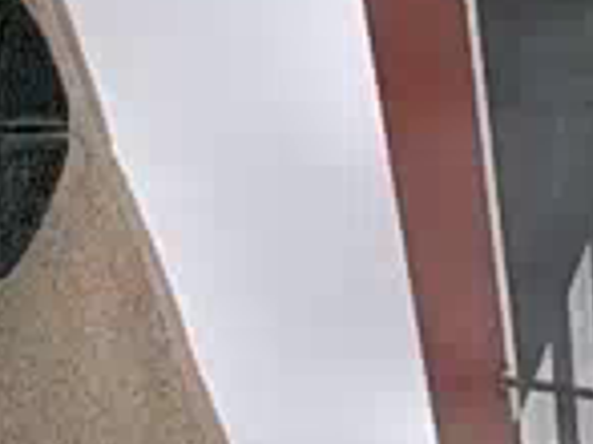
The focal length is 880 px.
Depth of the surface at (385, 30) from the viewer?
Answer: About 2.53 m.
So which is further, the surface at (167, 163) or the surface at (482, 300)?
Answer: The surface at (482, 300).
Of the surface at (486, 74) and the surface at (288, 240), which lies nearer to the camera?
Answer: The surface at (288, 240).
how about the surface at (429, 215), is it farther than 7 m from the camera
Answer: No.
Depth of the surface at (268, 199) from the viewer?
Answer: About 0.37 m.
